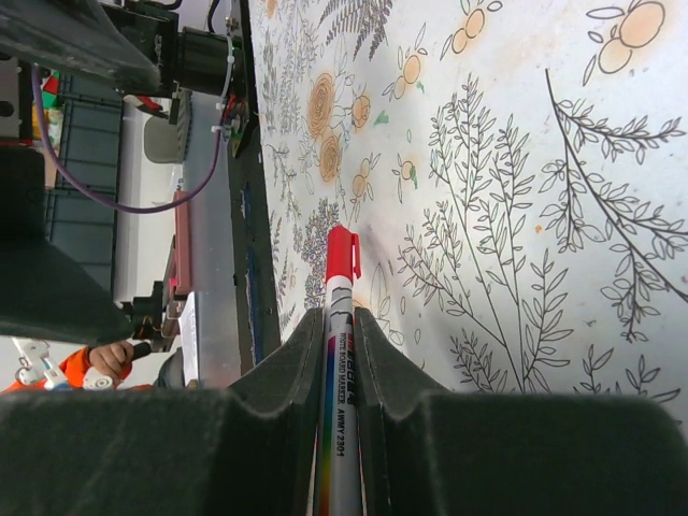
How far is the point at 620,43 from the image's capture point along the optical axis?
0.102 m

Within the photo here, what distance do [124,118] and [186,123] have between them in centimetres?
197.4

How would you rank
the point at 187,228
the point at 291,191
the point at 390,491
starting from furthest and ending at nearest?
the point at 187,228
the point at 291,191
the point at 390,491

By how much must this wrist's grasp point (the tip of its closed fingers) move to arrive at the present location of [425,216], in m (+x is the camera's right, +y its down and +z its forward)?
(0.033, -0.037, 0.019)

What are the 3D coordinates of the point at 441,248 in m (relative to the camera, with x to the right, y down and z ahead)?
(0.036, -0.005, 0.159)

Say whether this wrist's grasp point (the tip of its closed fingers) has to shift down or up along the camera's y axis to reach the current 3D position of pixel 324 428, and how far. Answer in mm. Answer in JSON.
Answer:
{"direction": "down", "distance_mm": 22}

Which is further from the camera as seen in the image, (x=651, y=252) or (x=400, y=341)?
(x=400, y=341)

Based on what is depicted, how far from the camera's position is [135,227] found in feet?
7.867

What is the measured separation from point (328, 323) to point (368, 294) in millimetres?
69

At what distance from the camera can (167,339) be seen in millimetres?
997

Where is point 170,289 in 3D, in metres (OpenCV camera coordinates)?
(-0.370, 0.057, 0.895)

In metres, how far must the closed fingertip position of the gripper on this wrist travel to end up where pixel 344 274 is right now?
0.020

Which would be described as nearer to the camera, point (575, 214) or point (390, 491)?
point (390, 491)

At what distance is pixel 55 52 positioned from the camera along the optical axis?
10.5cm

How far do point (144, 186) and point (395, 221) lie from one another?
2.668 meters

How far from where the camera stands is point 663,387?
0.091 m

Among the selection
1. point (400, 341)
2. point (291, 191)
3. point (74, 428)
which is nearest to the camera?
point (74, 428)

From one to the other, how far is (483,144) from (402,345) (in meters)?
0.086

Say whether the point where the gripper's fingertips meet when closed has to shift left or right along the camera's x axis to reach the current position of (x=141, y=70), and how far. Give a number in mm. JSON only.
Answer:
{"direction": "left", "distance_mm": 53}

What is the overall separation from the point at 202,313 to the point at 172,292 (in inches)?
8.87

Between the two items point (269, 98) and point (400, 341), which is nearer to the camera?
point (400, 341)

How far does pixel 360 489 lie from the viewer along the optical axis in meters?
0.094

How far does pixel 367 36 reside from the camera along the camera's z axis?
0.215 metres

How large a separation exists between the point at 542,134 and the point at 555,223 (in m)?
0.026

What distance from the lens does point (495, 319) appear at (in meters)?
0.134

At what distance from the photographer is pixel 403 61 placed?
185mm

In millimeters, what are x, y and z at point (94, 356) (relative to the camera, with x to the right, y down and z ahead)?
(-445, 167, 744)
